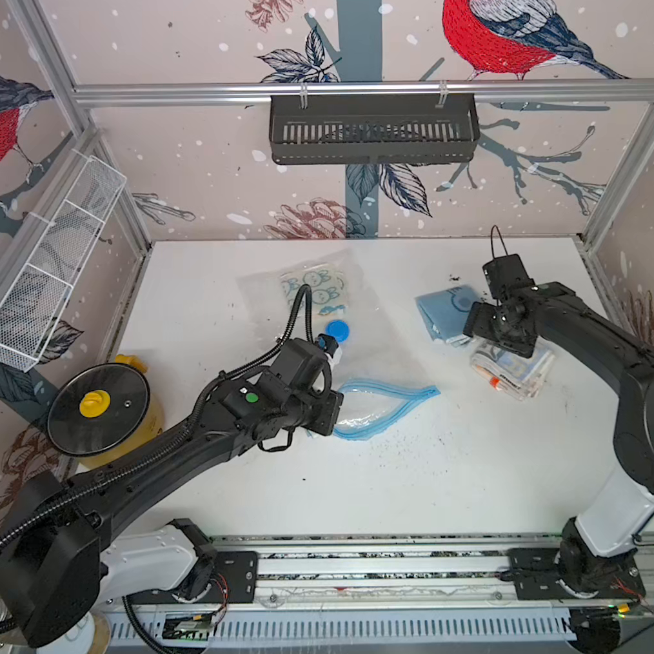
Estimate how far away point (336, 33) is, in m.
0.889
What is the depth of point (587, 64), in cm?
93.2
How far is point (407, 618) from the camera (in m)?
0.717
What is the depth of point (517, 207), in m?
1.206
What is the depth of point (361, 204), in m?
1.202
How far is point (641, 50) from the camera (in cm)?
89.8
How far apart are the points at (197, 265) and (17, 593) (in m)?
0.854
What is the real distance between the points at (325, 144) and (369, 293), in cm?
35.7
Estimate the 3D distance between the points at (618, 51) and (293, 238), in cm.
82.5
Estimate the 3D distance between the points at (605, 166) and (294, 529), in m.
1.028
